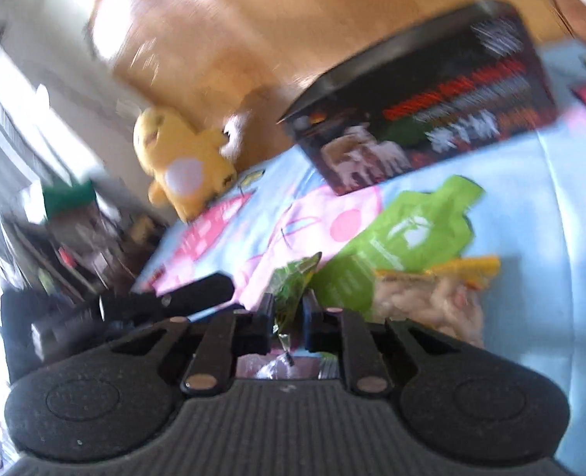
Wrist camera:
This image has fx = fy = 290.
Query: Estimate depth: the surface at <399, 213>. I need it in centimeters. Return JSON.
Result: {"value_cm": 17.4}
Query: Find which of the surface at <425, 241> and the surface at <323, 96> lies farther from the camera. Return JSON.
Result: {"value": "surface at <323, 96>"}
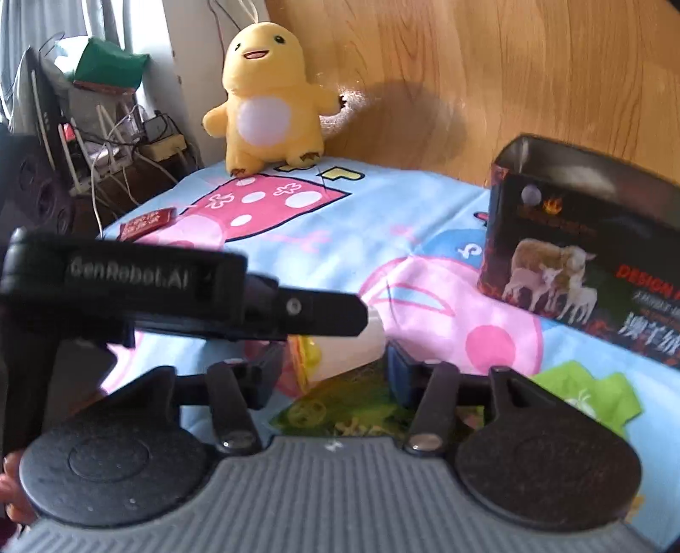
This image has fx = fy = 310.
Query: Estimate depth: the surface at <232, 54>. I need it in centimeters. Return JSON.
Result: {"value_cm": 31.6}
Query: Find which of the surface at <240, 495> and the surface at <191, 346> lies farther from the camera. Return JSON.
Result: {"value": "surface at <191, 346>"}
